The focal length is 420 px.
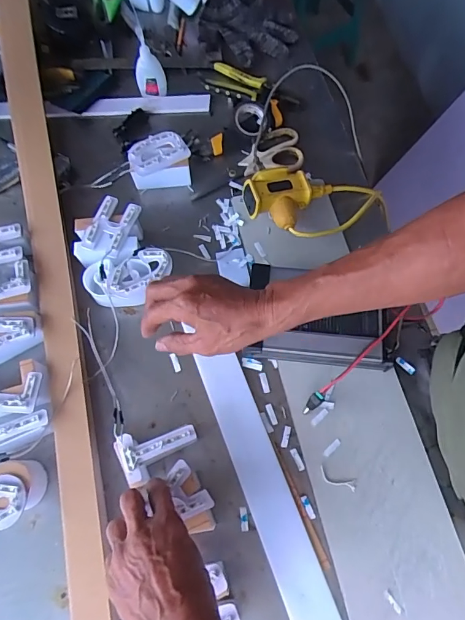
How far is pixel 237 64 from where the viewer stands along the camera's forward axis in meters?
0.708

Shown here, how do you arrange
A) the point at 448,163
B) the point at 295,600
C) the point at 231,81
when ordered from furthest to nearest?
1. the point at 448,163
2. the point at 231,81
3. the point at 295,600

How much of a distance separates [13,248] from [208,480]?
38.6 centimetres

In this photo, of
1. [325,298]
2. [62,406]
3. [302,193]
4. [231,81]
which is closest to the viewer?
[325,298]

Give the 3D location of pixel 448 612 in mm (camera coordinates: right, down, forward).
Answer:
(223, 312, 433)

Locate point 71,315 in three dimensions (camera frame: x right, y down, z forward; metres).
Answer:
(-0.201, 0.007, 0.524)

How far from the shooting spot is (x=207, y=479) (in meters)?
0.490

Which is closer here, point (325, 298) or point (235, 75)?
point (325, 298)

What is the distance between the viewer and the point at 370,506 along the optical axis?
18.49 inches

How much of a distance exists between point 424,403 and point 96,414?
0.402m

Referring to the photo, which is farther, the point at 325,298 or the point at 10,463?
the point at 10,463

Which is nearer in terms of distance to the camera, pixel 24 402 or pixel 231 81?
pixel 24 402

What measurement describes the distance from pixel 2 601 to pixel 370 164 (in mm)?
1761

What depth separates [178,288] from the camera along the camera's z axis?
1.373ft

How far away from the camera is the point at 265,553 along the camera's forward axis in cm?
45.5

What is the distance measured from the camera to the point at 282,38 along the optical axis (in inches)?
28.36

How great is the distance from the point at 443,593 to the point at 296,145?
1.975 ft

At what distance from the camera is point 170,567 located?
0.335m

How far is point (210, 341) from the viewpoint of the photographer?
40.6 cm

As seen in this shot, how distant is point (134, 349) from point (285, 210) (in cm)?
27.0

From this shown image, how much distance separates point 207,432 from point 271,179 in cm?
33.9

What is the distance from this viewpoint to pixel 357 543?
458 mm

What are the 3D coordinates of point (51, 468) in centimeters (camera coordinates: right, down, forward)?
(-21.7, 18.9, 50.1)
